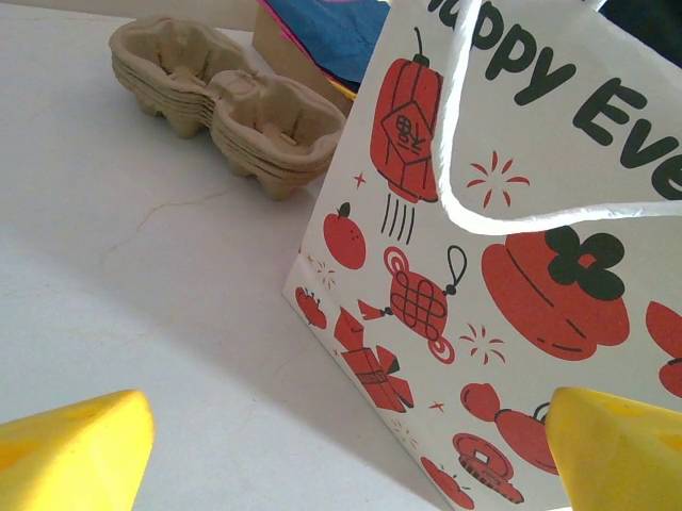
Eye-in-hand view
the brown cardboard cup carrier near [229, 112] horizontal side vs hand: left
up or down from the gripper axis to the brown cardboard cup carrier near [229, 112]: up
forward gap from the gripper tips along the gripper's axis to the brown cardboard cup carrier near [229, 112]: 29.6 cm
